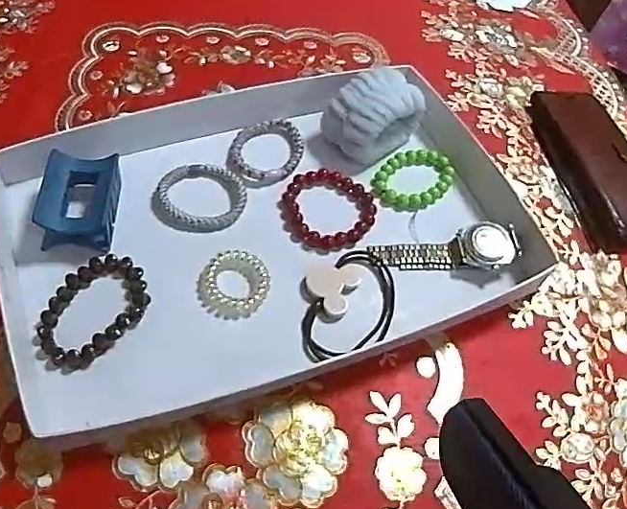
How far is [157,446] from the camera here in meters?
0.299

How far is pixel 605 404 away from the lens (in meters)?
0.358

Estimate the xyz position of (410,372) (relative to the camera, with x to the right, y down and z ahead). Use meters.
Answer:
(0.060, 0.071, 0.351)

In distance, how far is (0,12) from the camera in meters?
0.499

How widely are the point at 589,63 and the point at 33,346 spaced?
0.617 m

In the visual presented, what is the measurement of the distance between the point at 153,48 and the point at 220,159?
0.152 m

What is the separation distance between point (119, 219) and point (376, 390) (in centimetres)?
19.8

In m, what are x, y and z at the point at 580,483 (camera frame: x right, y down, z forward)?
(0.173, 0.140, 0.325)

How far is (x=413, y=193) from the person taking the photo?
43.0cm

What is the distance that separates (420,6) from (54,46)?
0.380 metres

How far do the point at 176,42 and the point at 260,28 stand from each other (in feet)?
0.268

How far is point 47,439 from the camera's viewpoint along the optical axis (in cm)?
26.0

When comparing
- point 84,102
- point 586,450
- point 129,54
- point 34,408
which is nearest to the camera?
point 34,408

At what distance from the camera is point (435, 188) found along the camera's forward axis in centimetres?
42.6

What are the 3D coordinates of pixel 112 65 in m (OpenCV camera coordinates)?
(-0.168, -0.164, 0.469)

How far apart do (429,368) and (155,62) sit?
13.21 inches

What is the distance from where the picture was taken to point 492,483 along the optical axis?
0.321 feet

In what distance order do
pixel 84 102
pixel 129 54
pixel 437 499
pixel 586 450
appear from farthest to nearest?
1. pixel 129 54
2. pixel 84 102
3. pixel 586 450
4. pixel 437 499

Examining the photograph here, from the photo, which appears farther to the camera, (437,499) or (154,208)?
(154,208)

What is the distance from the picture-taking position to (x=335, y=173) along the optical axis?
0.417 metres

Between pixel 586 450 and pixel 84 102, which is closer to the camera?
pixel 586 450

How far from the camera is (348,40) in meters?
0.535

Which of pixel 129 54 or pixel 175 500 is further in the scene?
pixel 129 54
